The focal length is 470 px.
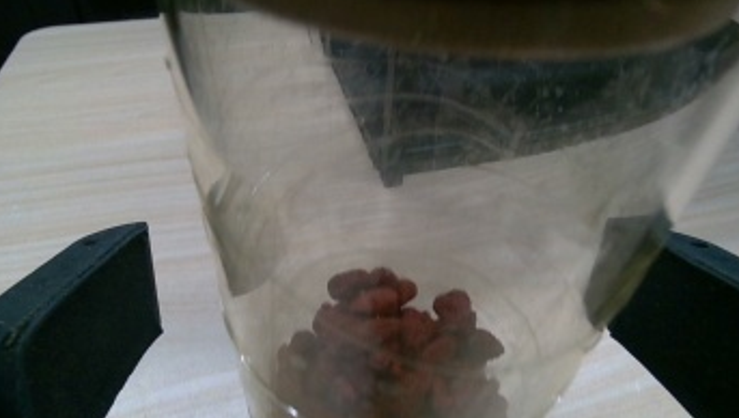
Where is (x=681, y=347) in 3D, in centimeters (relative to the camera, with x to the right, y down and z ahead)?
(5.3, 2.4, 8.2)

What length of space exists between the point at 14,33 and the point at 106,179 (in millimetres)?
1551

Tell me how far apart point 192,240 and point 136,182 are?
0.192ft

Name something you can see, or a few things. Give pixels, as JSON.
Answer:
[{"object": "jar", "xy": [401, 281]}]

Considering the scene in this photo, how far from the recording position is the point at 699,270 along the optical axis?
79mm

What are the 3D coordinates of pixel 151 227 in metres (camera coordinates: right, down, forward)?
(-0.104, 0.009, 0.216)

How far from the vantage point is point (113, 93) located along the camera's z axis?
311 mm

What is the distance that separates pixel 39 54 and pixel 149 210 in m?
0.242

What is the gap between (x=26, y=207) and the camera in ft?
0.729

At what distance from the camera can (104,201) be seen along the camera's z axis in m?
0.228

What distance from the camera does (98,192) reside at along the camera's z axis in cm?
23.2

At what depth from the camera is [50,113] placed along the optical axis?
0.956 ft

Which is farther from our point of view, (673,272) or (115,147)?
(115,147)

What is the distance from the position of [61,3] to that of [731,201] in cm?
165.2

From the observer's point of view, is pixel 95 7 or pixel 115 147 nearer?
pixel 115 147

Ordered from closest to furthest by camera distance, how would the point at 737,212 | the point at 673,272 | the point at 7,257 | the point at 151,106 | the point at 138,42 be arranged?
the point at 673,272, the point at 7,257, the point at 737,212, the point at 151,106, the point at 138,42

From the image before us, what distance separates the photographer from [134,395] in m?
0.156

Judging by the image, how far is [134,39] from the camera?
0.381 meters
